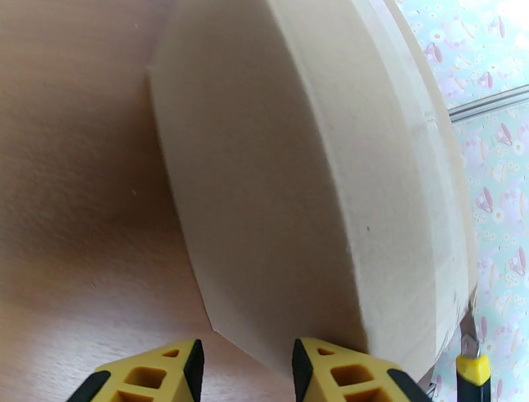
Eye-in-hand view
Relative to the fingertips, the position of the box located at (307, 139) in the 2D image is higher.
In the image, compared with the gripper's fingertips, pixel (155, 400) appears lower.
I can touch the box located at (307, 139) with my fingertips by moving 1 centimetre right, 7 centimetres up and 2 centimetres forward.
